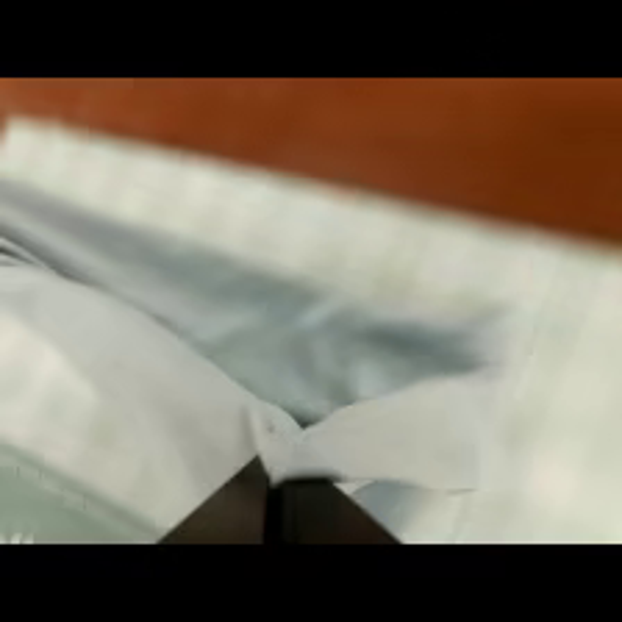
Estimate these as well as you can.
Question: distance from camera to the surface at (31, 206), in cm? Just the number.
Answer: 84.9

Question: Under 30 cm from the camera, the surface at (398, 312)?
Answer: no

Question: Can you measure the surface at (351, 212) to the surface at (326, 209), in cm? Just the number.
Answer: 2.8

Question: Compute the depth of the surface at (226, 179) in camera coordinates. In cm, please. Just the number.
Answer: 74.4

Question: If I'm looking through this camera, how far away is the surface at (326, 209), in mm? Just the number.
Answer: 674

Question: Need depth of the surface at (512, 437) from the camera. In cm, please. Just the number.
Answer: 54.5

